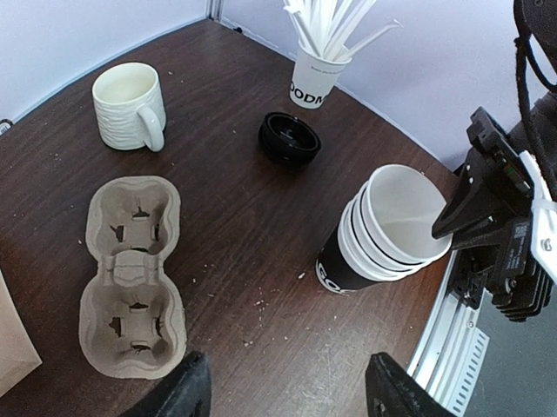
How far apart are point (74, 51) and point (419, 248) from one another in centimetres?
62.6

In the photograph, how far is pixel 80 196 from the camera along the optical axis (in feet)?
1.033

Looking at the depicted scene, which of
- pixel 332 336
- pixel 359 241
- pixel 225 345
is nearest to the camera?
pixel 359 241

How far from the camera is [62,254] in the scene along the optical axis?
0.909ft

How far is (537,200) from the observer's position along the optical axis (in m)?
0.114

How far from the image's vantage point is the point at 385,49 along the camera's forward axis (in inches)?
19.06

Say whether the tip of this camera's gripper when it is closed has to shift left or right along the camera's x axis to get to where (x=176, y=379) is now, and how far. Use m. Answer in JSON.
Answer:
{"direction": "left", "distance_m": 0.033}

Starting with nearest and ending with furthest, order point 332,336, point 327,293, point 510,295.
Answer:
point 510,295, point 332,336, point 327,293

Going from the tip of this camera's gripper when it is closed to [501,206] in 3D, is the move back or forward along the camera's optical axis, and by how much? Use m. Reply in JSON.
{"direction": "forward", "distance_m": 0.071}

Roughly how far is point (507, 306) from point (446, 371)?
11.42 inches

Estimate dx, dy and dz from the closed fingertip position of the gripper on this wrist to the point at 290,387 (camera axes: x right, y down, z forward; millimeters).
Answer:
(3, 131, 186)

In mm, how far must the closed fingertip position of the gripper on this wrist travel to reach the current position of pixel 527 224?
134

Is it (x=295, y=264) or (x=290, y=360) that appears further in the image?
(x=295, y=264)

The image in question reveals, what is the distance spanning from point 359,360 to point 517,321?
227 millimetres

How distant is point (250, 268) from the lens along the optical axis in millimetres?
332

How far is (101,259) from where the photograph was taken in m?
0.253

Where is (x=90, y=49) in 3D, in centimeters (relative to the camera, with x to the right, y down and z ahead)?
(-37.7, -32.3, 41.1)

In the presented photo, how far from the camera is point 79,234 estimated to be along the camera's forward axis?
294 millimetres

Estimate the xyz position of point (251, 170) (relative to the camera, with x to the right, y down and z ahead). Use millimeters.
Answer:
(-47, -64, 396)

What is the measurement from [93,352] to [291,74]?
1.802 feet

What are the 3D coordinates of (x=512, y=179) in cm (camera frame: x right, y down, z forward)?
(14.4, -2.4, 14.7)

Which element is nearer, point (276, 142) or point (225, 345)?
point (225, 345)

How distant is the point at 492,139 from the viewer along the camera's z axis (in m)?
0.144

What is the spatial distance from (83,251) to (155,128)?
0.171 meters

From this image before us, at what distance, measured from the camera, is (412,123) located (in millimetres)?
568

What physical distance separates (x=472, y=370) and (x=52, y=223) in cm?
60.8
